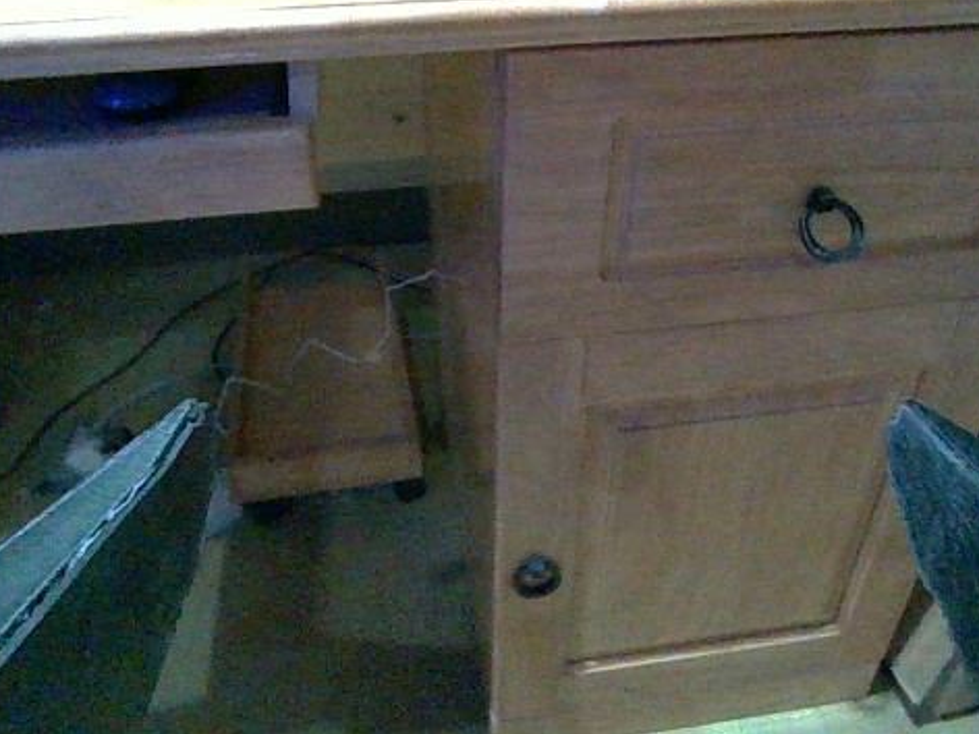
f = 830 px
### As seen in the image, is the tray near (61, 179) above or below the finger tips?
above

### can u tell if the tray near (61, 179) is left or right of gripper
left

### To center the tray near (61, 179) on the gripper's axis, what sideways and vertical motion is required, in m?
0.22 m left and 0.11 m down

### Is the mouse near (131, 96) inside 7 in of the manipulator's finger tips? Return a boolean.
false

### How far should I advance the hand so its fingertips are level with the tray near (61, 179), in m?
about 0.30 m

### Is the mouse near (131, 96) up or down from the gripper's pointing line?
down

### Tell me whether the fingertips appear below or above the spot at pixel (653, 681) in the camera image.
above

